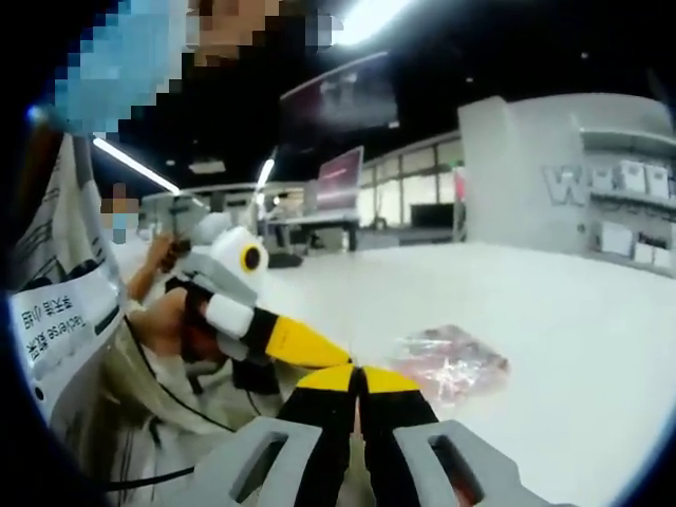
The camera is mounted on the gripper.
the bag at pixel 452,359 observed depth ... 14.5 cm
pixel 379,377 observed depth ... 9.2 cm
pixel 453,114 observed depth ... 272.1 cm
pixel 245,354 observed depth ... 13.6 cm
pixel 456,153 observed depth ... 327.8 cm
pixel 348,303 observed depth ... 31.2 cm
